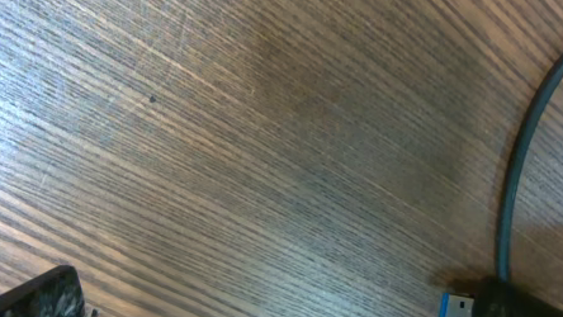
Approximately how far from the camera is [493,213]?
0.494 feet

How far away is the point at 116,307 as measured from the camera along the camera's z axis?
15.4 centimetres

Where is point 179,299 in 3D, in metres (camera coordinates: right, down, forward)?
(-0.038, 0.053, 0.155)

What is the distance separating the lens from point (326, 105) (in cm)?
12.5

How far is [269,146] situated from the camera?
0.426 ft

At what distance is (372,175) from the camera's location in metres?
0.138

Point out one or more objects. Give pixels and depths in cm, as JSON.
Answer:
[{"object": "plug", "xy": [457, 310], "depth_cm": 16.7}]

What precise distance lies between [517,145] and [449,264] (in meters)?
0.053

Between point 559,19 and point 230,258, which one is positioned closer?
point 559,19

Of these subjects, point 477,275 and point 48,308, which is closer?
point 48,308

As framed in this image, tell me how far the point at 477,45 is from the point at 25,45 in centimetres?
12.8

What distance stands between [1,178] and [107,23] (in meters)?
0.060

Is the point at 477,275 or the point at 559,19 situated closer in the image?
the point at 559,19

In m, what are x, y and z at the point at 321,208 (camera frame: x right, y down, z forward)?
(0.014, 0.017, 0.142)

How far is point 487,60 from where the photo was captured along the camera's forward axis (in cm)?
12.4

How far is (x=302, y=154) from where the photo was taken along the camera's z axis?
132mm

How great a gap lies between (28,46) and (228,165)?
6.5 centimetres

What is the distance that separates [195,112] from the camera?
122 mm
